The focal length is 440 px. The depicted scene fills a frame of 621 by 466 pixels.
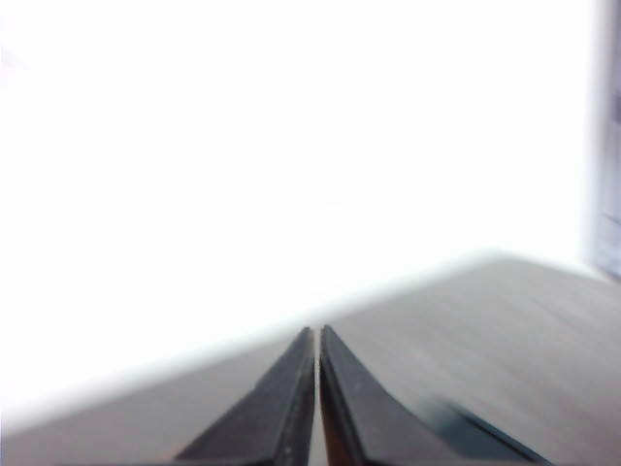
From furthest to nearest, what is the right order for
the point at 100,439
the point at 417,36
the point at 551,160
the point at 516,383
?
1. the point at 551,160
2. the point at 417,36
3. the point at 516,383
4. the point at 100,439

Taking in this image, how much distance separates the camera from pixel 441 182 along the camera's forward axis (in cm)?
94.2

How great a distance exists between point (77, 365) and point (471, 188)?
0.82 metres

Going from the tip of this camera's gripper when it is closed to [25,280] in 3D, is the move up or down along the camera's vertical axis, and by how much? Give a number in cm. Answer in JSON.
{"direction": "down", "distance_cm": 3.3}

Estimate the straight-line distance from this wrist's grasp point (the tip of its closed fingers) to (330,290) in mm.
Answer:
787

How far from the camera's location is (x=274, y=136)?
737mm

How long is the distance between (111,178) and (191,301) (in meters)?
0.24

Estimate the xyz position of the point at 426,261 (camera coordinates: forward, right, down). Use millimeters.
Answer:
(1005, 247, 64)

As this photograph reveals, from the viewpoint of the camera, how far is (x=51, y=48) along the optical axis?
548 millimetres

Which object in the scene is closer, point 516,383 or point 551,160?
point 516,383

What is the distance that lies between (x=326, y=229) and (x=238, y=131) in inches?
10.30

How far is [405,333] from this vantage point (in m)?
0.81

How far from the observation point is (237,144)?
70.6cm

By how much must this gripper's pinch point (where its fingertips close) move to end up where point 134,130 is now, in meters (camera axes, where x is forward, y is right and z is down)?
(0.496, -0.258, -0.174)

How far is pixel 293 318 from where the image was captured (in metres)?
0.87

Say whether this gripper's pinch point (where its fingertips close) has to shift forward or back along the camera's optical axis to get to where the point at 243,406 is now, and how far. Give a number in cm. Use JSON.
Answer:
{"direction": "back", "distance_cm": 4.1}

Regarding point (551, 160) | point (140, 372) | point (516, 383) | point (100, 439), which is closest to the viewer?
point (100, 439)

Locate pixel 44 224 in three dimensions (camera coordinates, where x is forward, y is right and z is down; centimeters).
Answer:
(59.3, -36.6, -1.2)

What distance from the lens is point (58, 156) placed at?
0.58 m

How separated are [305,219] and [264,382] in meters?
0.73

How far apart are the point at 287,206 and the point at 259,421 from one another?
2.377 feet

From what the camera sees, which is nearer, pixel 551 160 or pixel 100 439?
pixel 100 439

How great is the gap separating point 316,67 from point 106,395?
618mm

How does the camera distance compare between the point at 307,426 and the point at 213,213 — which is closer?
the point at 307,426

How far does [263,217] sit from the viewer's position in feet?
2.54

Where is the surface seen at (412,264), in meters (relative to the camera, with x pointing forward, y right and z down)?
(0.991, 0.214, 0.069)

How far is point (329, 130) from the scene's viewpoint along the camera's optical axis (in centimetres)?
78.7
